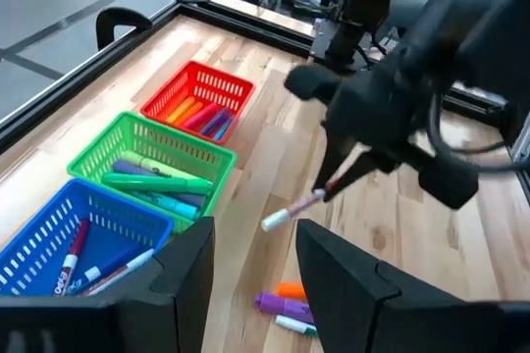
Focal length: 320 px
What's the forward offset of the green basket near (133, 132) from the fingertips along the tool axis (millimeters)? 298 millimeters
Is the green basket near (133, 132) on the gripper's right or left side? Left
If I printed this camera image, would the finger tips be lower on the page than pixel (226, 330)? No
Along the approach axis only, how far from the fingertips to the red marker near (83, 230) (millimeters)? 191 millimeters
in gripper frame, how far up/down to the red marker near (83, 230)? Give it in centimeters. 10.5 centimeters down
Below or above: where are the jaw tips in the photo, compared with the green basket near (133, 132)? Below
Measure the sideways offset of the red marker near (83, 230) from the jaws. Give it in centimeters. 16.4 centimeters to the left
